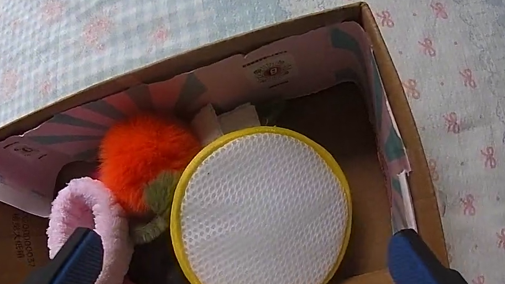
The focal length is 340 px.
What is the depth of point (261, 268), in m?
0.18
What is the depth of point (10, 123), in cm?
21.6
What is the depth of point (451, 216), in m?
0.20
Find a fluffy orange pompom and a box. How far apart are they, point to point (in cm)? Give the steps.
Fluffy orange pompom: at (145, 145), depth ≈ 19.5 cm
Box: at (329, 63), depth ≈ 19.9 cm
Difference across the image ≈ 12.2 cm
Depth difference = 19.9 - 19.5 = 0.4 cm
Straight-line distance = √(difference across the image² + depth difference²) = √(12.2² + 0.4²) = 12.2 cm
